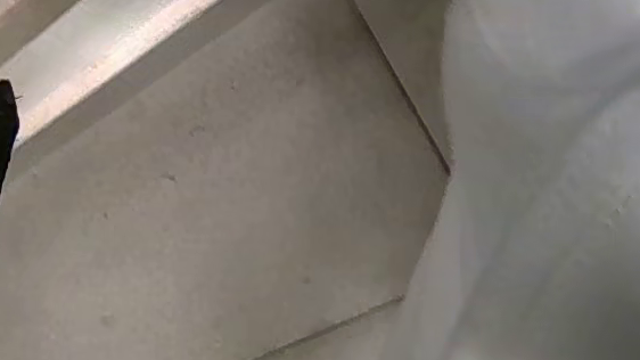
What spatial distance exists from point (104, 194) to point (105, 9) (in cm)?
24.9

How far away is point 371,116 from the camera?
0.551 metres

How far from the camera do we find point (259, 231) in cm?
59.9

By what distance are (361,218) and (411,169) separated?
5.5 cm

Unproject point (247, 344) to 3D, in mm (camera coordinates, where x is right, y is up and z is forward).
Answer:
(-64, -137, 622)

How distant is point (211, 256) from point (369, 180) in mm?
153

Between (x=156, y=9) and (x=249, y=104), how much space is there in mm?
124

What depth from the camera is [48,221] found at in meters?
0.668

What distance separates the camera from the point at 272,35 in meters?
0.560

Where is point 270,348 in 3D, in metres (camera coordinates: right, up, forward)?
(-0.044, -0.137, 0.616)

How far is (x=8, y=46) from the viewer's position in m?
0.333

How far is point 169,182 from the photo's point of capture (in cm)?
61.6

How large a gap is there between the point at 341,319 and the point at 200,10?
26.2 cm

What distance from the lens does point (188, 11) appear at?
486 mm

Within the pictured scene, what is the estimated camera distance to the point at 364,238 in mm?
571

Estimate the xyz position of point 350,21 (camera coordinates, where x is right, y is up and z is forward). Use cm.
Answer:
(1.9, 11.6, 53.9)

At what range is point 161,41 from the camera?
50.2 centimetres
